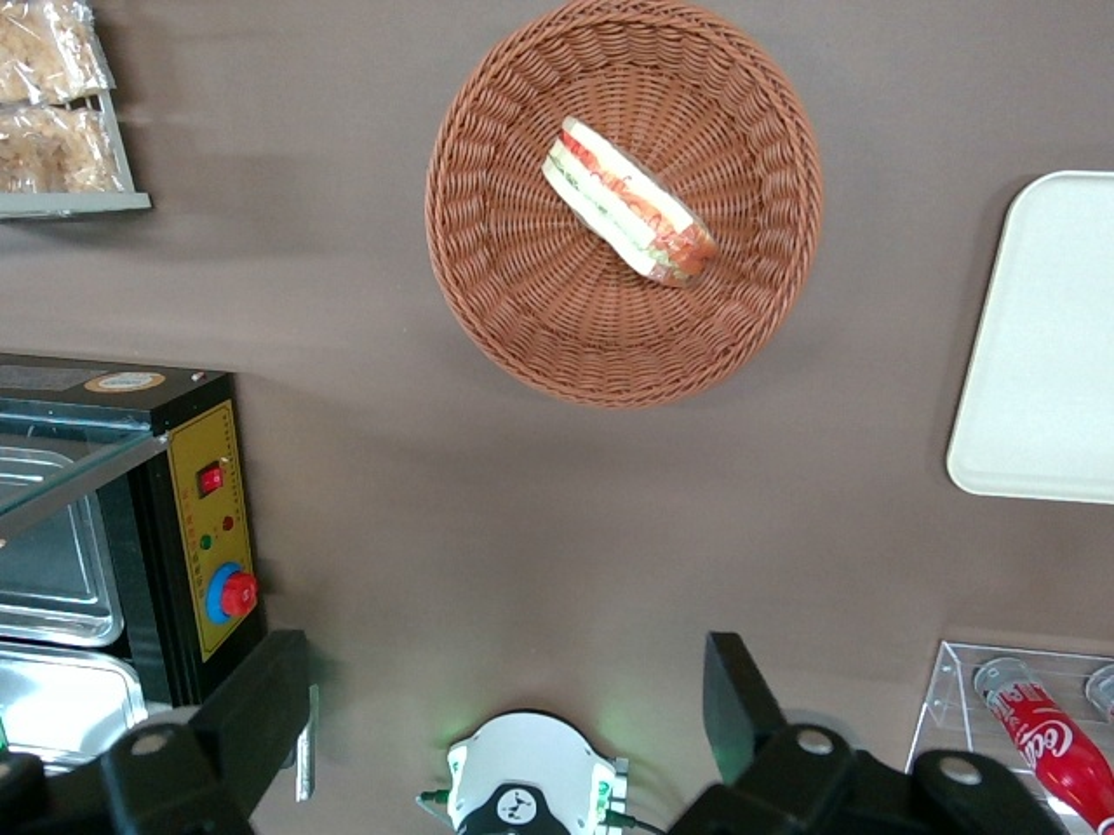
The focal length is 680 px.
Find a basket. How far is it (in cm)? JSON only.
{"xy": [505, 298], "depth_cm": 57.1}
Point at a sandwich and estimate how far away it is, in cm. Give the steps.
Location: (627, 200)
Edge pixels: (599, 235), (650, 176)
Size in pixels = √((650 − 599)² + (235 − 176)²) = 78 px
Real size ≈ 5.1 cm
Distance from the camera = focal length × real size ÷ size in pixels = 680 × 5.1 ÷ 78 = 44.5 cm
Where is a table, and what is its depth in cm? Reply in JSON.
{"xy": [523, 505], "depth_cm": 65.5}
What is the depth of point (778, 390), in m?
0.587
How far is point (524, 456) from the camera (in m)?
0.636
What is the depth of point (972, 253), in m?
0.530
